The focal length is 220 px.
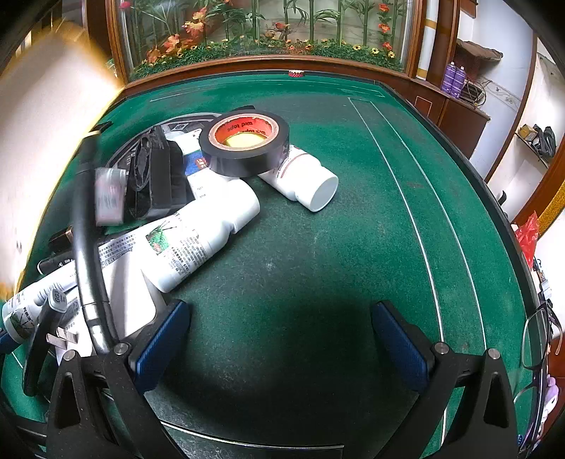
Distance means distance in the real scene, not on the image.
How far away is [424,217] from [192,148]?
0.642 feet

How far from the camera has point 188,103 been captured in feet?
1.069

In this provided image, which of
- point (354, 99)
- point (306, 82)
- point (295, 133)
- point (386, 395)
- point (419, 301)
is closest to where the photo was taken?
point (386, 395)

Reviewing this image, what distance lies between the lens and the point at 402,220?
0.497 feet

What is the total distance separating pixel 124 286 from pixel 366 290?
138 millimetres

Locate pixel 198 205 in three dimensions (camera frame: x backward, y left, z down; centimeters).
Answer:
(-11.5, 4.7, -1.8)

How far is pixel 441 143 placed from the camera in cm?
24.2

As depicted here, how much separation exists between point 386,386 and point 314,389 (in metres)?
0.039

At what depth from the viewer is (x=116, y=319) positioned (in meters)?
0.082

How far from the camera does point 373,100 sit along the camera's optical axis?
33.7cm

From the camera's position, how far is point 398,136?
0.241 m

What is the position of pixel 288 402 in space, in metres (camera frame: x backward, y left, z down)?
(-0.083, -0.003, 0.080)

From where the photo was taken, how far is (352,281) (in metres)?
0.123

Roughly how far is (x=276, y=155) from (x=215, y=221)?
5.3 centimetres

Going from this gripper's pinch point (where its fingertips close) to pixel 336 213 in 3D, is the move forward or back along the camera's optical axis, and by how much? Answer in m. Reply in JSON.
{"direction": "forward", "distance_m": 0.025}

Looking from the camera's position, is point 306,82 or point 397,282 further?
point 306,82

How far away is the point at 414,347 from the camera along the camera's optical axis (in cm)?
6.4

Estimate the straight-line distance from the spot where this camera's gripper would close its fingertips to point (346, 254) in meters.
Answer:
0.048

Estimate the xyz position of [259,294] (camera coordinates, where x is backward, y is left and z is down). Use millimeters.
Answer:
(-118, 13, 32)

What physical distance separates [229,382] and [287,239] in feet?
0.305

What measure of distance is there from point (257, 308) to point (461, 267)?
0.154 m

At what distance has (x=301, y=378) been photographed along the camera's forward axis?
0.091 m

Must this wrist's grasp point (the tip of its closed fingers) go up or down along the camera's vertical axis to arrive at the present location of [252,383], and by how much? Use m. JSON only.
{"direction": "down", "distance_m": 0.036}

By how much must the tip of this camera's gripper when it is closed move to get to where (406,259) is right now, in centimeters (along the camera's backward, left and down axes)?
(-0.2, -8.4, -2.1)

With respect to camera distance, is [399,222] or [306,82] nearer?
[399,222]

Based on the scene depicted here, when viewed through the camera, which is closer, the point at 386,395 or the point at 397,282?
the point at 386,395

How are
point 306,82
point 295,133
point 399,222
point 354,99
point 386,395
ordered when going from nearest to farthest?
point 386,395 → point 399,222 → point 295,133 → point 354,99 → point 306,82
